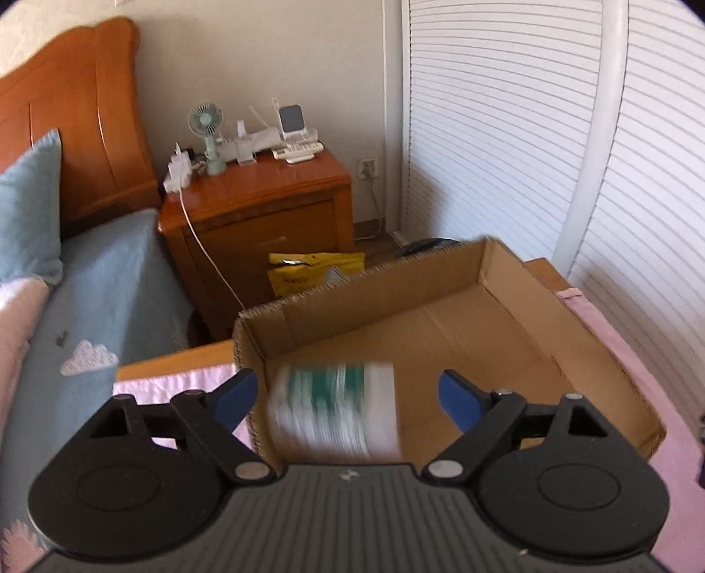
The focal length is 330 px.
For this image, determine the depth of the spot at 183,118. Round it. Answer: Around 81 cm
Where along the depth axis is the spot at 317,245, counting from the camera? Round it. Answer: Around 86 cm
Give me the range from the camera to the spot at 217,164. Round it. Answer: Around 80 cm
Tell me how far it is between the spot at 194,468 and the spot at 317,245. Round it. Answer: Around 82 cm
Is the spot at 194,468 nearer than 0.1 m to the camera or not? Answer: Yes
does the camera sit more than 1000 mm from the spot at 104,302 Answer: No
